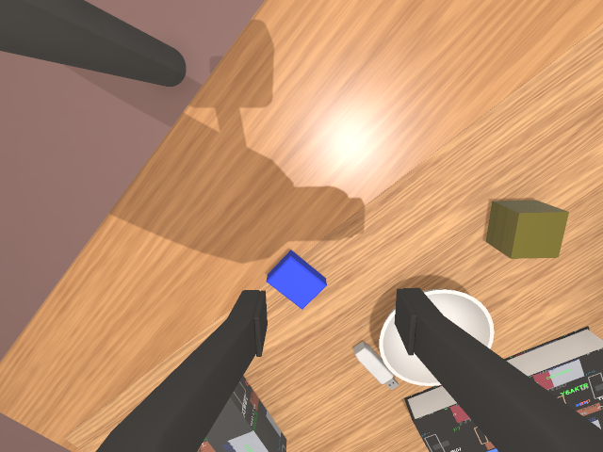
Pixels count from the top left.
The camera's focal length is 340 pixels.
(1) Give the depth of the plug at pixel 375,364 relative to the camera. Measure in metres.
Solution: 0.28 m.
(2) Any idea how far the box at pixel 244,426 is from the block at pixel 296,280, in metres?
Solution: 0.13 m.
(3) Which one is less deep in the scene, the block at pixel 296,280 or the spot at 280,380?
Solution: The block at pixel 296,280.
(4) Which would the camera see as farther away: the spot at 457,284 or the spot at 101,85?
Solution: The spot at 101,85.
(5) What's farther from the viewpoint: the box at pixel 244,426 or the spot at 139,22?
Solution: The spot at 139,22.
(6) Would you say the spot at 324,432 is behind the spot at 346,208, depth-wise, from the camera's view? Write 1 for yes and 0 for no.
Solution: 1
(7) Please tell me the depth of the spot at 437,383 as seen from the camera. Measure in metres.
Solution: 0.27 m.
